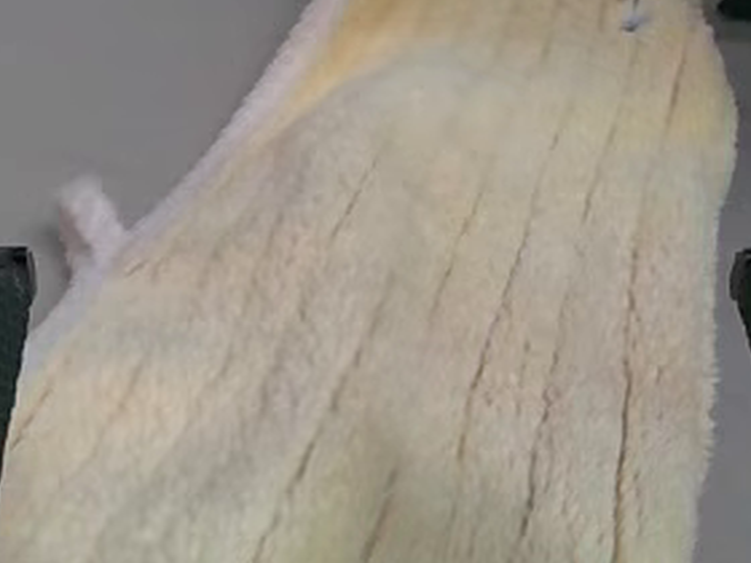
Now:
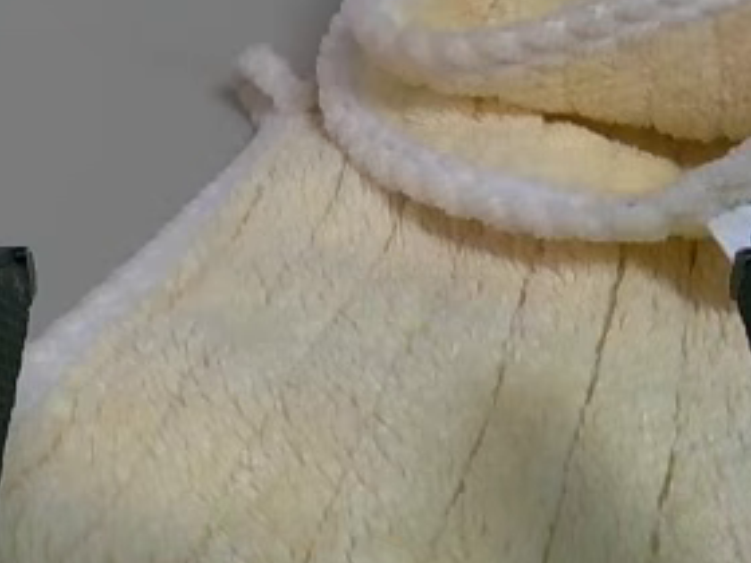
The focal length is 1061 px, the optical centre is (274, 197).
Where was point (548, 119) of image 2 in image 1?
moved
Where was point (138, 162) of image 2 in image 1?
hidden
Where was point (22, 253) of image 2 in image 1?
on the gripper
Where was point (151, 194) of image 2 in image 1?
hidden
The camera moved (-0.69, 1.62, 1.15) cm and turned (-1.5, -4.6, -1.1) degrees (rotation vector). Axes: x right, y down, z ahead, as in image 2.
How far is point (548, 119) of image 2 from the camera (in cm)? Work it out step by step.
In image 1: it moved, so can't triangulate
Depth by eye ≈ 19.9 cm
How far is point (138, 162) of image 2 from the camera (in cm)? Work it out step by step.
In image 1: hidden, so can't triangulate
Depth by eye ≈ 21.0 cm
